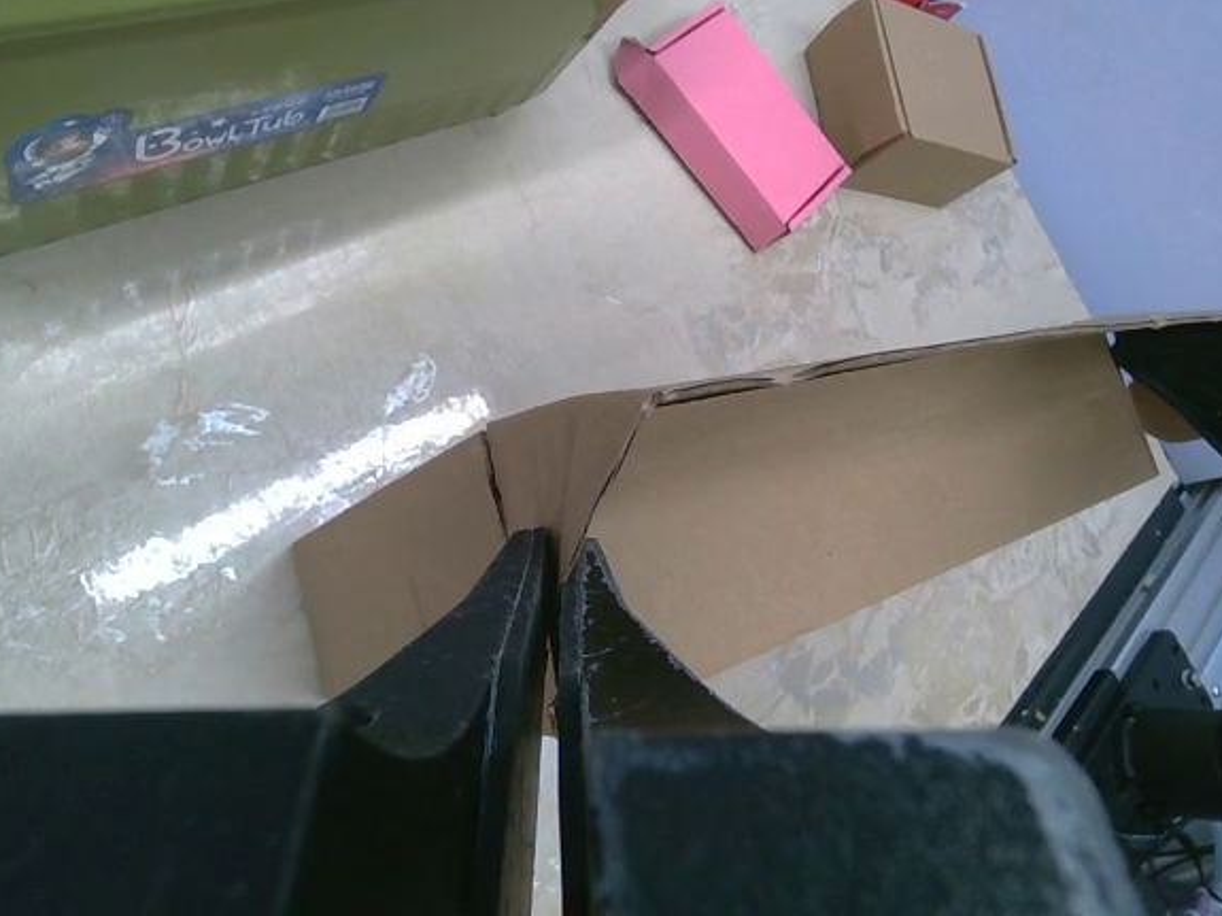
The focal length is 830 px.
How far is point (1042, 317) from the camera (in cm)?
62.3
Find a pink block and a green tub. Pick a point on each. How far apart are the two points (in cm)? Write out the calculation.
Pink block: pixel (704, 86), depth ≈ 46.1 cm
Green tub: pixel (86, 96), depth ≈ 20.7 cm
Gap across the image ≈ 21.4 cm
Depth gap = 46.1 - 20.7 = 25.4 cm
Total distance = sqrt(gap across the image^2 + depth gap^2) = sqrt(21.4^2 + 25.4^2) = 33.2 cm
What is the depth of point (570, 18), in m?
0.323
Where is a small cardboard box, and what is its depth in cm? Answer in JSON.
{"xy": [908, 96], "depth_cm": 50.0}
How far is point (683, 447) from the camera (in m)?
0.187
